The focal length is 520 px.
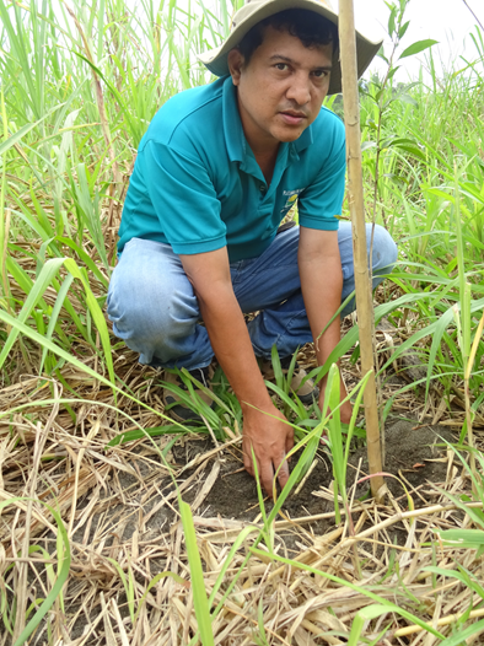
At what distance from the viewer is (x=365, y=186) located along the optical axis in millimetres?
2115

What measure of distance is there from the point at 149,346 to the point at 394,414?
2.22 feet

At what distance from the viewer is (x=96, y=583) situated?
1.04 meters

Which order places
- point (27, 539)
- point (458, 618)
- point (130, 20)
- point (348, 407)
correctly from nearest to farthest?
point (458, 618)
point (27, 539)
point (348, 407)
point (130, 20)

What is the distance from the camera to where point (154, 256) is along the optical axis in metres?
1.44

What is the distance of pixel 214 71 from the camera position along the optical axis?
135 cm

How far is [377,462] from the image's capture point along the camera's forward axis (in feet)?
3.30

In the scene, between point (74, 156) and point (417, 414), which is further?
point (74, 156)

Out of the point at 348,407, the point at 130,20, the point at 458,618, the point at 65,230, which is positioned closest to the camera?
the point at 458,618

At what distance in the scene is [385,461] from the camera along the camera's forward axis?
120 cm

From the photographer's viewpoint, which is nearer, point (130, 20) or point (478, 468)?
point (478, 468)

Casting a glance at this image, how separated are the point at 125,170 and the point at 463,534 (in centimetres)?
172

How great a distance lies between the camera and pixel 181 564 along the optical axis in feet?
3.43

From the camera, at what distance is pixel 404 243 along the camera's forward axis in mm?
1744

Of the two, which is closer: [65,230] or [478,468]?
[478,468]

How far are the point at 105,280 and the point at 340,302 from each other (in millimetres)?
730

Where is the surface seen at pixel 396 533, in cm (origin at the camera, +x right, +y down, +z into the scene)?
(30, 41, 103)

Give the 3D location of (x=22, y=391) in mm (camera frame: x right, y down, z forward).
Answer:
(-566, 175, 1381)

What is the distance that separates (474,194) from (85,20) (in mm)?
1211

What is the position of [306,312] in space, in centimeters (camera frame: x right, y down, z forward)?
(20, -3, 162)

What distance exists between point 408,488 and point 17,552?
81cm

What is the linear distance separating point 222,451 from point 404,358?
605 mm

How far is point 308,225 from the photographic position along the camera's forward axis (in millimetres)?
1512
